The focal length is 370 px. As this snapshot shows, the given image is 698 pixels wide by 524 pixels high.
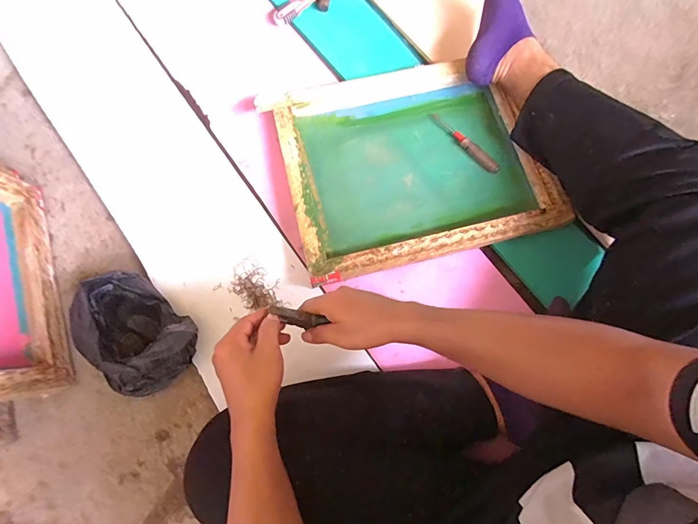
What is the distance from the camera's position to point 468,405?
21.16 inches

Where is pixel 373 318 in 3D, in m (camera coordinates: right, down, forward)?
(0.029, 0.066, 0.441)

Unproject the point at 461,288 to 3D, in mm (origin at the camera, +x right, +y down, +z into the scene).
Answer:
(192, 45, 633)

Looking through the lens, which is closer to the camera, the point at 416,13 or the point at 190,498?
the point at 190,498

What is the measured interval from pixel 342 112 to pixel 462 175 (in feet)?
0.862

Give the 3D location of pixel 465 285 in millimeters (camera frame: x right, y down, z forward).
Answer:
(198, 40, 635)

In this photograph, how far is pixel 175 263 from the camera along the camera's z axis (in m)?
0.657

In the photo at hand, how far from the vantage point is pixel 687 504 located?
266 millimetres

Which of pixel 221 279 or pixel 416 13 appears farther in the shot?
pixel 416 13

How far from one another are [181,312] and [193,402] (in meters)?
0.149

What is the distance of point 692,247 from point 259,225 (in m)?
0.627

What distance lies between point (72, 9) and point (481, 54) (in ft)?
2.714

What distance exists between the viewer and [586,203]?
0.594 m

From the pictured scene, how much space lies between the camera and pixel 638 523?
0.985ft

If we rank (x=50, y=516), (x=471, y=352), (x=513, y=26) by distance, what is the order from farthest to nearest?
(x=513, y=26)
(x=50, y=516)
(x=471, y=352)

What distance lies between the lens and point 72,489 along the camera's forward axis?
58.1 cm

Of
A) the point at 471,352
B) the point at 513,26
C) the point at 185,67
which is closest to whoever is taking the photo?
the point at 471,352

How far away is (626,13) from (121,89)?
1077 millimetres

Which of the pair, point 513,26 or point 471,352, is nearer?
point 471,352

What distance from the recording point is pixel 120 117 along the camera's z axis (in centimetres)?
72.6

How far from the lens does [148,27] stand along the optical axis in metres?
0.756

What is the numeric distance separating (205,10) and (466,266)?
742mm

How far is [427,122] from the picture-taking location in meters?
0.709
